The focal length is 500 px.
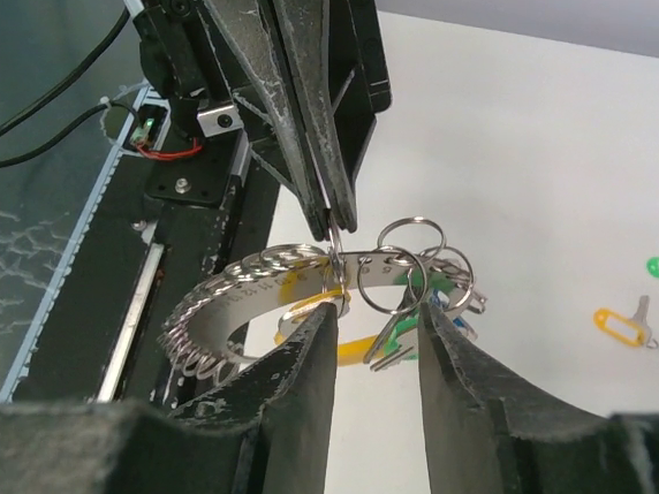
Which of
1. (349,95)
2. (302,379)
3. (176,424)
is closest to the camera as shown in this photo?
(176,424)

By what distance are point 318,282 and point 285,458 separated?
10.7 centimetres

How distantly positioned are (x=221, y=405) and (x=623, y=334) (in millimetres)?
459

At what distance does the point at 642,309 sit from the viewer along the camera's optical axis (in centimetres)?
44.2

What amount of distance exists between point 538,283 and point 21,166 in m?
0.502

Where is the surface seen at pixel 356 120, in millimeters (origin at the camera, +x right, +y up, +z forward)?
(11, 50, 197)

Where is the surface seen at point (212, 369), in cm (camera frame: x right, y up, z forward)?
(-4.2, -4.5, 18.7)

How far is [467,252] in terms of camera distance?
0.469 meters

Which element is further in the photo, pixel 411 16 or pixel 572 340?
pixel 411 16

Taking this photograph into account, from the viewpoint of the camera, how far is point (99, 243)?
46.0cm

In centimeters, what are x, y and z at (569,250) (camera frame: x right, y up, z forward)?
(24.1, -0.3, 47.3)

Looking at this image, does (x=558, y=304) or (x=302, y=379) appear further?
(x=558, y=304)

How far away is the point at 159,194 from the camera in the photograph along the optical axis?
0.483 meters

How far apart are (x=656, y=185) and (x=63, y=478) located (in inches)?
24.60

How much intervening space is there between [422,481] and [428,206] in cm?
25.6

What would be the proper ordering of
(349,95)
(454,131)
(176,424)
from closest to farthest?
(176,424), (349,95), (454,131)

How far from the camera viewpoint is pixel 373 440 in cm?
38.2

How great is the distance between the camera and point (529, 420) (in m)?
0.065

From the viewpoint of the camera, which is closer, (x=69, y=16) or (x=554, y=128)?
(x=554, y=128)

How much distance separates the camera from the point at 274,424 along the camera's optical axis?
0.222ft

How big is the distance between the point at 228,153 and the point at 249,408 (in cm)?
45.8

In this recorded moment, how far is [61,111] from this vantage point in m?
0.536

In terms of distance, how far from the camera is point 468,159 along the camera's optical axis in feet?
1.730
